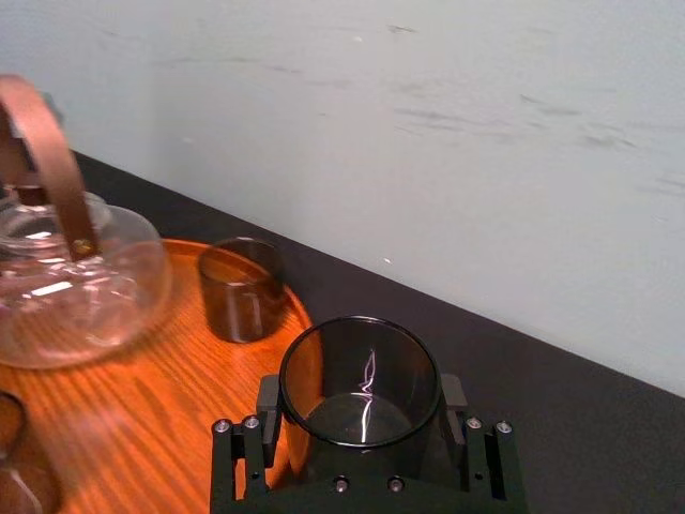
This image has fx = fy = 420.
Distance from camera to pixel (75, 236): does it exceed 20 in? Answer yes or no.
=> no
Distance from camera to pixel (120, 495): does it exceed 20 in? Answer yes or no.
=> no
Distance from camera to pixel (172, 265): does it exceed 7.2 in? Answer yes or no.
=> yes
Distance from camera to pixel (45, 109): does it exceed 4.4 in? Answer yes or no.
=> yes
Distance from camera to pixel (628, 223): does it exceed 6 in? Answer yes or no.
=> yes
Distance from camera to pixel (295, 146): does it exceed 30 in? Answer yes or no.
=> no
